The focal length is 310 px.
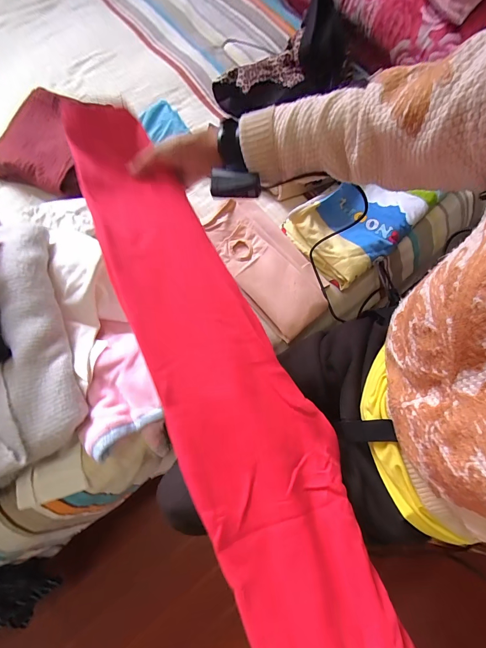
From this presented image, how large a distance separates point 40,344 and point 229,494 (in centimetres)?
37.3

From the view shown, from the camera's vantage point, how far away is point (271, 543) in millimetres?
337

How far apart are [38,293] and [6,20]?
0.852 meters

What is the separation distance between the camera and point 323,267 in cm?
60.7

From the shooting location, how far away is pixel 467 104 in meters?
0.259

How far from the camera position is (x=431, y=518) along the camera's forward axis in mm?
344

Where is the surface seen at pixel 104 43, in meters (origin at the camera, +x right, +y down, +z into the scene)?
(-0.357, -0.712, 0.960)

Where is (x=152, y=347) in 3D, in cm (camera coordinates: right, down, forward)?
(-11.3, 3.8, 40.1)

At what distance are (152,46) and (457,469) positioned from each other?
111.7cm

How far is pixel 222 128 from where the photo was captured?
1.531ft

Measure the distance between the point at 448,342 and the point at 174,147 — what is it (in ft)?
1.466

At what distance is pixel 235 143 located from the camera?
18.57 inches

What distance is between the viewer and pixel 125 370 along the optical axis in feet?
1.675

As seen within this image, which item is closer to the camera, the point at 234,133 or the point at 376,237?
the point at 234,133

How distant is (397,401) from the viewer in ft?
1.091

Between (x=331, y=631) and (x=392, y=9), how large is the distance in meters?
1.091

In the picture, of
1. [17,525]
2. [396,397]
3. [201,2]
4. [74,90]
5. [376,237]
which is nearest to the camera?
[396,397]

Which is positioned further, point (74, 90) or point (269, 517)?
point (74, 90)

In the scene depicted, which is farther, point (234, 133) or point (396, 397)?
point (234, 133)

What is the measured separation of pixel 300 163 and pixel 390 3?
1.890 feet

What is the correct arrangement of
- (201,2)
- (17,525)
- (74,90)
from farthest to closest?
(201,2), (74,90), (17,525)

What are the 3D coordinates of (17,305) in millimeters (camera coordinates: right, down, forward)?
(-346, -18, 506)

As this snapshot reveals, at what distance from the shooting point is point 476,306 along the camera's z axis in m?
0.216
